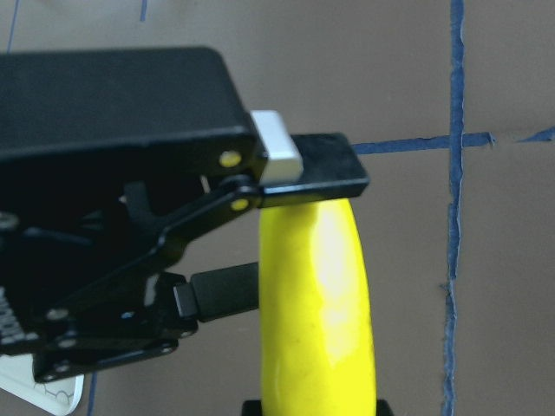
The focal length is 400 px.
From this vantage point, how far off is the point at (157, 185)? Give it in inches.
4.1 in
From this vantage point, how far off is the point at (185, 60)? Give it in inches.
3.6 in
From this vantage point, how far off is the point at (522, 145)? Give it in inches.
11.0 in
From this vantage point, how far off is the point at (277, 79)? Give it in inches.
15.9 in
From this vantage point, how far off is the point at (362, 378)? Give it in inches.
4.4 in
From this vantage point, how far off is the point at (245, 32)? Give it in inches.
17.2 in
